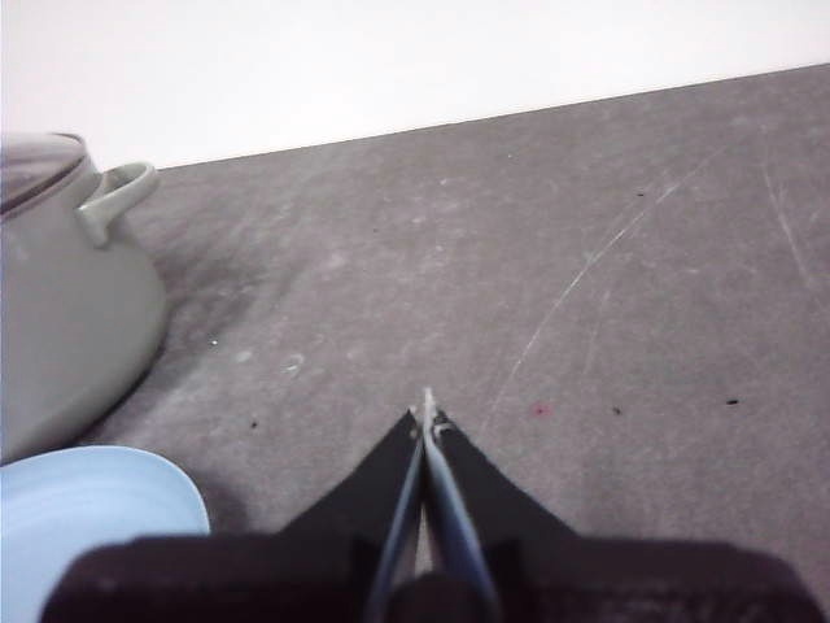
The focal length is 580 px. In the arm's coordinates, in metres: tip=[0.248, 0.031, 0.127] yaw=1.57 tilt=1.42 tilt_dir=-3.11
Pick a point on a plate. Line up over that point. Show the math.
Plate: pixel (90, 519)
Where the gripper would land: below the image
Offset right in the image ≈ -0.181 m
Offset up in the image ≈ 0.091 m
Image right, in the arm's axes = (cos(yaw), sin(yaw)) = (cos(1.57), sin(1.57)) = (0.001, 1.000)
Image up, in the arm's axes = (-sin(yaw), cos(yaw)) = (-1.000, 0.001)
Move = offset right · image right + offset up · image up = -0.181 · (0.001, 1.000) + 0.091 · (-1.000, 0.001) = (-0.091, -0.181) m
Target = tip + move = (0.248, 0.031) + (-0.091, -0.181) = (0.157, -0.150) m
Length of the move = √((-0.091)² + (-0.181)²) = 0.203 m
Lined up before the move (within 0.02 m)? 0.203 ≥ 0.02, so no
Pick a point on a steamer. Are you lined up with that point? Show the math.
Steamer: pixel (66, 325)
Where the gripper would land: below the image
Offset right in the image ≈ -0.199 m
Offset up in the image ≈ 0.162 m
Image right, in the arm's axes = (cos(yaw), sin(yaw)) = (cos(1.57), sin(1.57)) = (0.001, 1.000)
Image up, in the arm's axes = (-sin(yaw), cos(yaw)) = (-1.000, 0.001)
Move = offset right · image right + offset up · image up = -0.199 · (0.001, 1.000) + 0.162 · (-1.000, 0.001) = (-0.162, -0.199) m
Target = tip + move = (0.248, 0.031) + (-0.162, -0.199) = (0.086, -0.168) m
Length of the move = √((-0.162)² + (-0.199)²) = 0.257 m
Lined up (within 0.02 m)? 0.257 ≥ 0.02, so no
